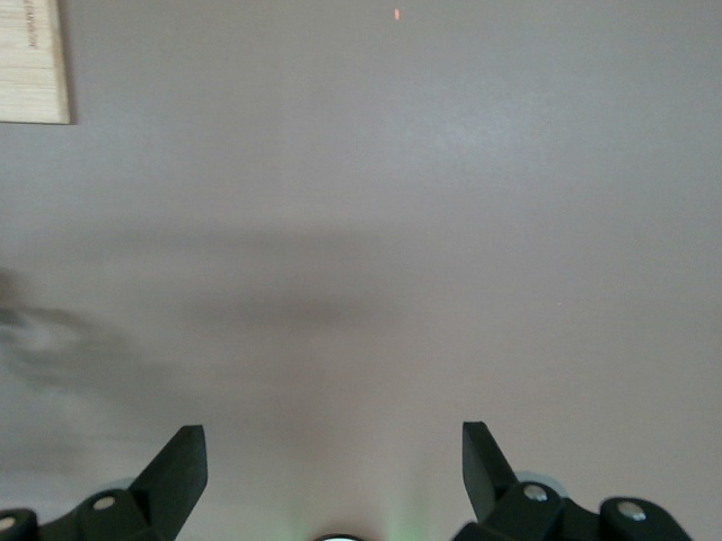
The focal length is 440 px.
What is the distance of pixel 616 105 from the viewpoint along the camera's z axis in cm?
52.1

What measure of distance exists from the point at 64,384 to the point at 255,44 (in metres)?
0.568

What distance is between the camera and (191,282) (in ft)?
1.991

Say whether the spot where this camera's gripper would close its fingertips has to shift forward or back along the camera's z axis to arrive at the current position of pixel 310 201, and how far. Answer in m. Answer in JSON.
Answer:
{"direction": "forward", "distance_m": 0.407}

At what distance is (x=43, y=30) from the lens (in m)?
0.539

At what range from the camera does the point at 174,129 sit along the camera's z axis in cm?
56.2

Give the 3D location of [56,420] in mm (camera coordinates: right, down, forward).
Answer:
(-477, 231, 672)

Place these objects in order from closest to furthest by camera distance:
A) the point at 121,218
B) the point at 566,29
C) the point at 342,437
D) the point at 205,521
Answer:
the point at 566,29
the point at 121,218
the point at 342,437
the point at 205,521

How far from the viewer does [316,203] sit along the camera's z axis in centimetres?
57.1

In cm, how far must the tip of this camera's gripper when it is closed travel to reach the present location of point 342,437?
51.5

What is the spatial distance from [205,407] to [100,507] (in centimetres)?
59.2

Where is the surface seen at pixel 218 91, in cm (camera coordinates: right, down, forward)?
(-18.4, -22.8, 54.9)

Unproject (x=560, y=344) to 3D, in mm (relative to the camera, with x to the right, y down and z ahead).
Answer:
(266, 98, 590)

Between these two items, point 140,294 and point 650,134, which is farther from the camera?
point 140,294

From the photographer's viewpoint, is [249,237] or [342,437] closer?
[249,237]

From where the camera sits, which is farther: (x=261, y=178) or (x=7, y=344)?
(x=7, y=344)

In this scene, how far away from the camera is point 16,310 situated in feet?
2.081

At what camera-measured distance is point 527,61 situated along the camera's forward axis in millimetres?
517

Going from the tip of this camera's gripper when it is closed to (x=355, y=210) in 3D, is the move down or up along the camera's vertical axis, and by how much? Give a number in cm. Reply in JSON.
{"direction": "up", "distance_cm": 14.1}

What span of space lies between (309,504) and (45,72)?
70.4 centimetres

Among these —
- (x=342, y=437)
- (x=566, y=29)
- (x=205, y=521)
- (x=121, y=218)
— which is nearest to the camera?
(x=566, y=29)

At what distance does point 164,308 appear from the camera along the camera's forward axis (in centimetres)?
61.8

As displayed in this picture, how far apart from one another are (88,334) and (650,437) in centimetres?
82.1

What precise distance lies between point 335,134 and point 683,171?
1.416 ft

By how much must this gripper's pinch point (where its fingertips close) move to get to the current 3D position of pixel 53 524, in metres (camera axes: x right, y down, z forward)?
(-0.064, 0.001, -0.059)

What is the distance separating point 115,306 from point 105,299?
0.056ft

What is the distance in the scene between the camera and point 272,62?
53.7cm
